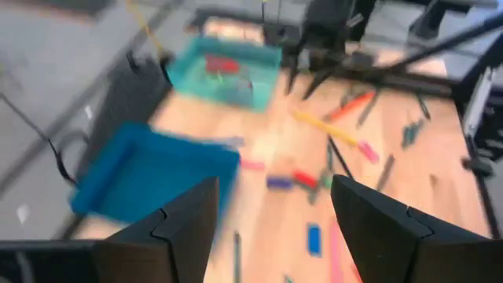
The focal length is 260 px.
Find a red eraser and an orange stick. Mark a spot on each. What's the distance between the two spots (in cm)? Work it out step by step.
Red eraser: pixel (302, 178), depth ≈ 52.2 cm
Orange stick: pixel (355, 102), depth ≈ 65.6 cm
Gap across the image ≈ 24.1 cm
Depth gap = 65.6 - 52.2 = 13.4 cm
Total distance = √(gap across the image² + depth gap²) = √(24.1² + 13.4²) = 27.6 cm
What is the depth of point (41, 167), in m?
1.491
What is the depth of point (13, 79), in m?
1.979
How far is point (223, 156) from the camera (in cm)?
50.7
